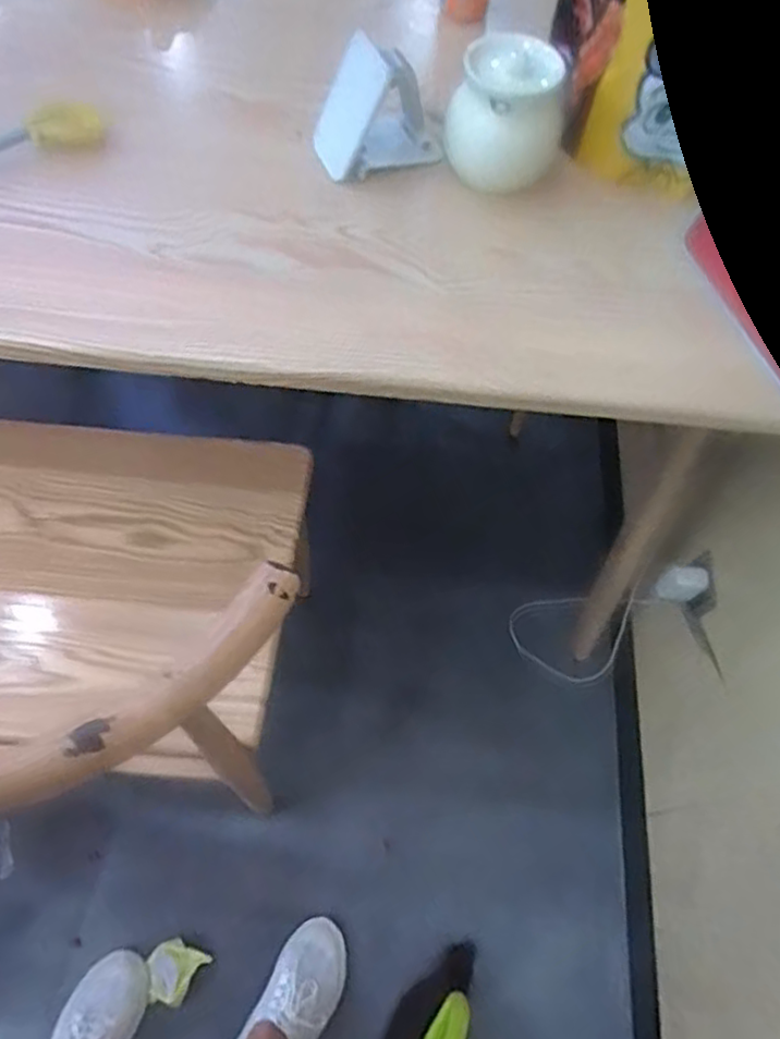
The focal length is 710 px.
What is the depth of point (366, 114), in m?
0.623
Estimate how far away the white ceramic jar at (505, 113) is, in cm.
65.6
